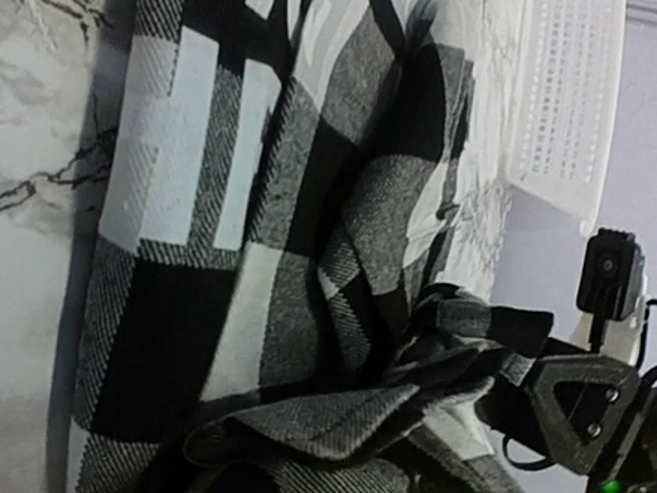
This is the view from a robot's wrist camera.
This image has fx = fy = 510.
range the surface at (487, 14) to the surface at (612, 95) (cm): 19.1
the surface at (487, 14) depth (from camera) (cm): 32.0
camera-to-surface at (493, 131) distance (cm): 41.6
